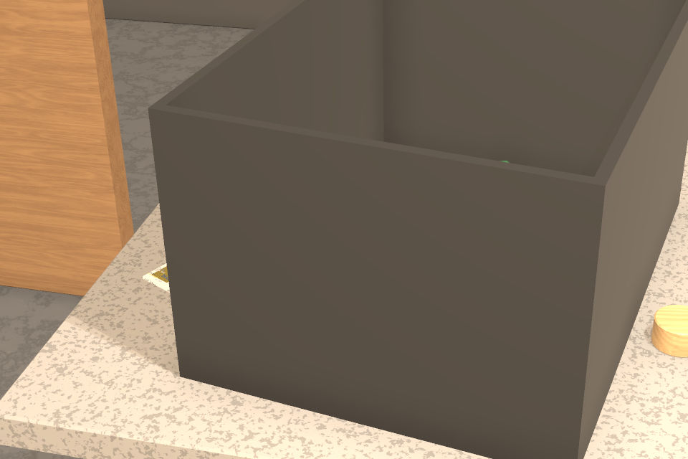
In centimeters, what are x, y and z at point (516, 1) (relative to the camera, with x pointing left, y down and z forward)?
(-15.4, -20.4, 103.8)

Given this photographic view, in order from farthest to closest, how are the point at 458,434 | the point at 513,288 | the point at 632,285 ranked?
the point at 632,285 → the point at 458,434 → the point at 513,288

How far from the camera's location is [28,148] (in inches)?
80.18

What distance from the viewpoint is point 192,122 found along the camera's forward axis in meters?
0.75

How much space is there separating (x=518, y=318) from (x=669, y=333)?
0.20m

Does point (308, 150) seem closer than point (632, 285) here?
Yes

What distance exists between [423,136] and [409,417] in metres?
0.41

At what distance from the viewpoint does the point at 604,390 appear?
0.82 meters

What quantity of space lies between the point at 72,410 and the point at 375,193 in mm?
290

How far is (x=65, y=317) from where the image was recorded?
2123 mm

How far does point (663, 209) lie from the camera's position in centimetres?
96.6

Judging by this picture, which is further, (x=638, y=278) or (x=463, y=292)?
(x=638, y=278)

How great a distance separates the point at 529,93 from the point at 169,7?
2.48 metres

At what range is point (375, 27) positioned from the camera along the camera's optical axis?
108.6 cm

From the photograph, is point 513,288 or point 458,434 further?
point 458,434

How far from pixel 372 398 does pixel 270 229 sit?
0.14 m

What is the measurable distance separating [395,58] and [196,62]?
6.949 feet

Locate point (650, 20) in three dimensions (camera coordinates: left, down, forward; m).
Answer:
(-0.264, -0.180, 0.998)

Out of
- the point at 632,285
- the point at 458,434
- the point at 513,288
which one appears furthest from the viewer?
the point at 632,285

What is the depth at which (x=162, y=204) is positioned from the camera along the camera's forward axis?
0.79 meters

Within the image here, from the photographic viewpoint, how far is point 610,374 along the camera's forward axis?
837 millimetres

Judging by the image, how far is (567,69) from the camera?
105.0 cm

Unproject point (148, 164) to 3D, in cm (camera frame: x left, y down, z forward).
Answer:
(44.5, -14.8, 264.4)
